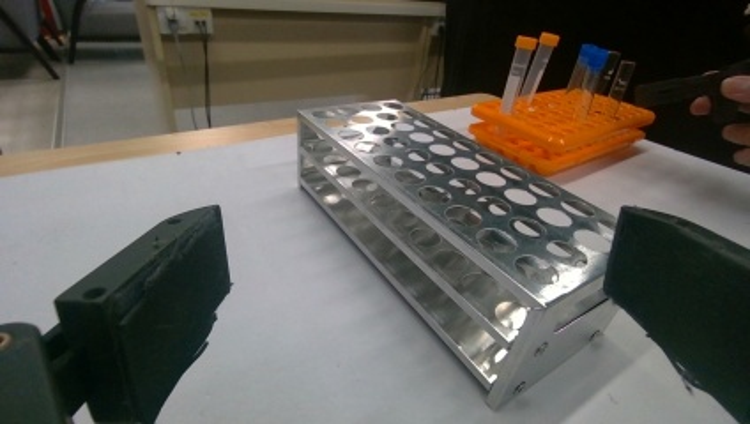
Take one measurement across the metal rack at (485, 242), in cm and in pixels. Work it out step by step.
Physical size ≈ 24.3 cm
Edges: (372, 103), (582, 347)
Apparent size = sqrt((582 - 372)^2 + (347 - 103)^2) = 322 px
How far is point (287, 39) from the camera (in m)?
1.536
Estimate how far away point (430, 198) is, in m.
0.214
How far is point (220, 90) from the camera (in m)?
1.499
